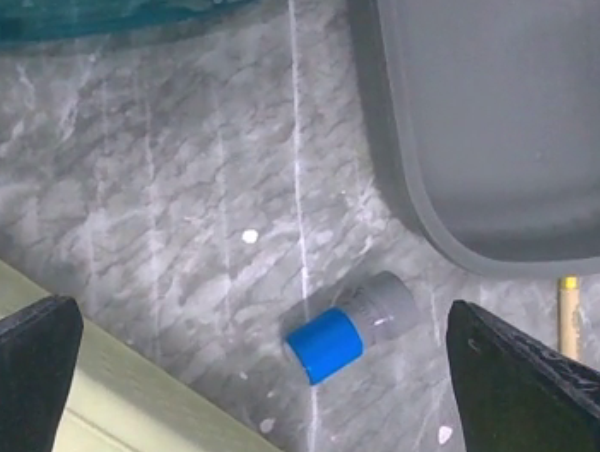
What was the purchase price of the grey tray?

The price of the grey tray cannot be determined from the photo.

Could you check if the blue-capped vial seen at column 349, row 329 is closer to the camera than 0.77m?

yes

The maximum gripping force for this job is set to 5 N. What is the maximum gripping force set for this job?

The maximum gripping force is set to 5 N.

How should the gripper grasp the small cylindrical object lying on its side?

The gripper should align its fingers across the narrow width of the cylinder and close gently so that it does not roll away.

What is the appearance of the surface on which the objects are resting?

The objects are resting on a grey surface with a mottled, marble-like pattern.

